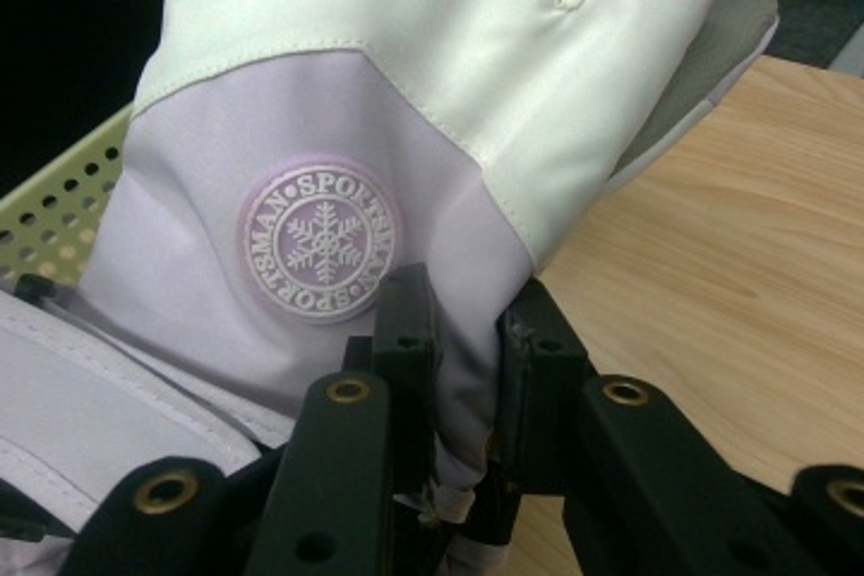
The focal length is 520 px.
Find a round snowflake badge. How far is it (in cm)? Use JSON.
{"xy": [320, 243], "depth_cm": 8.8}
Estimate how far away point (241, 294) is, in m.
0.089
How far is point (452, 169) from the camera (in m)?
0.088
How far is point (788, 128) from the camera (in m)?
0.323
